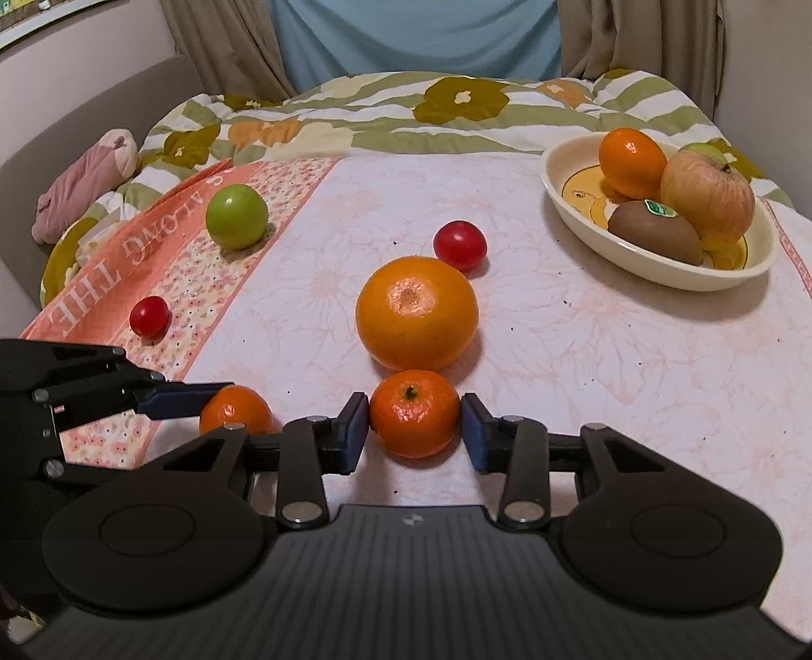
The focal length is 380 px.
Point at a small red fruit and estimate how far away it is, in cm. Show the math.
Location: (461, 243)
Endpoints: (438, 231), (484, 257)
Apparent span = √((484 − 438)² + (257 − 231)²) = 53 px
True span ≈ 3.2 cm
Distance from the camera = focal length × true span / apparent span = 380 × 3.2 / 53 = 22.9 cm
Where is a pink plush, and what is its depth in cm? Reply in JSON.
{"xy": [105, 166], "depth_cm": 72.6}
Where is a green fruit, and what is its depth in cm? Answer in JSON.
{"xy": [238, 211], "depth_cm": 26.8}
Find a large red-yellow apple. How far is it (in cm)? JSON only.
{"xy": [700, 186], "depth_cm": 17.5}
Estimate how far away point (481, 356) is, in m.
0.193
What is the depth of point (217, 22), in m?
1.059
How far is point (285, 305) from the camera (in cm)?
24.1
